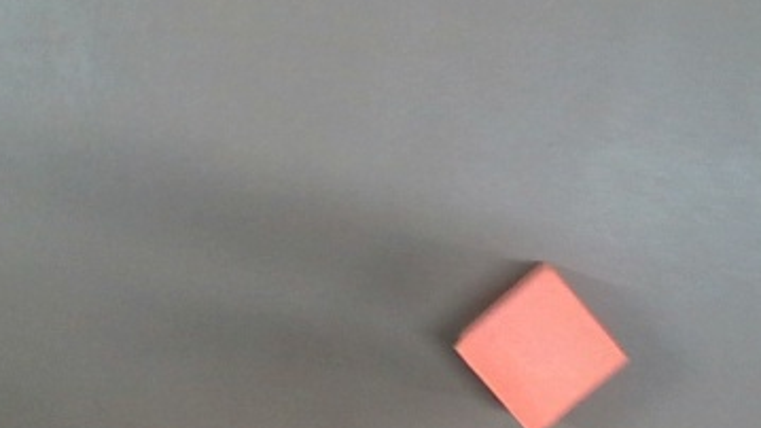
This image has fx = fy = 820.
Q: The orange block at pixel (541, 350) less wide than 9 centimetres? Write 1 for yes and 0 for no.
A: 1
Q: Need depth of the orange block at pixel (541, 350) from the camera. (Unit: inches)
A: 16.1 inches
